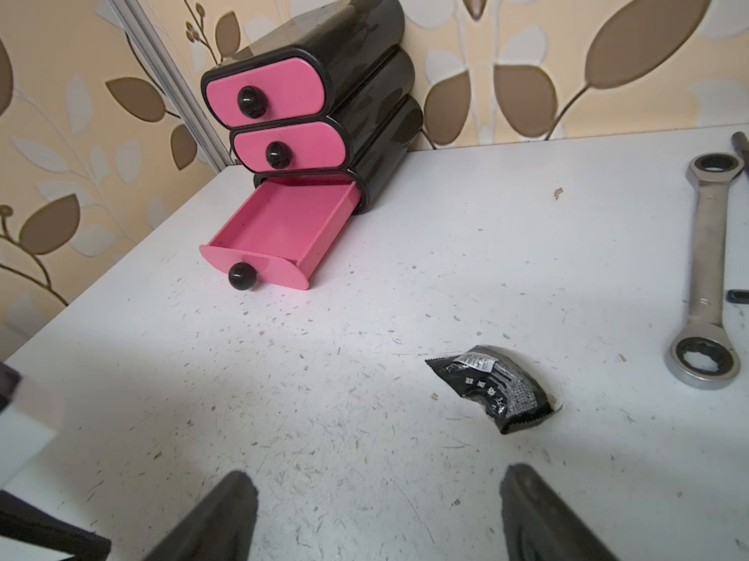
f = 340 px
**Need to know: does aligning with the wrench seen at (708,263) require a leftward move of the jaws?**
no

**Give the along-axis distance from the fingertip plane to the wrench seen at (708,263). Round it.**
0.17 m

